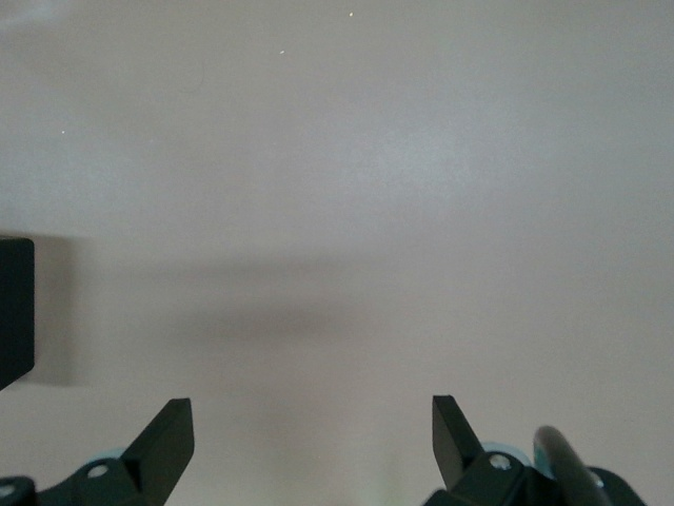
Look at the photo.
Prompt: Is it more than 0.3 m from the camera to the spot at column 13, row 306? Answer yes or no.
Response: yes

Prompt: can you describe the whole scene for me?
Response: it's a mostly bare, pale greyish surface with soft shadows and a faint shine. two dark gripper fingers poke in from the bottom, and a black object is partly visible at the left edge.

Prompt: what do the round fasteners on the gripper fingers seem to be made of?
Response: they look like they're made of metal.

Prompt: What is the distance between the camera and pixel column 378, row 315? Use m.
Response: Maybe 0.640 m.

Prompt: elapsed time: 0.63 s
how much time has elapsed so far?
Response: 0.63 s have elapsed.

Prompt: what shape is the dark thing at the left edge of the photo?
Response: it looks like a rectangular block with rounded corners, cut off by the edge of the photo.

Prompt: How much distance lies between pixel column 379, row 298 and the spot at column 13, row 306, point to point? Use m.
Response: Close to 0.550 m.

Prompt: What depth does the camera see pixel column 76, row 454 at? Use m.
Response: The depth is 0.691 m.

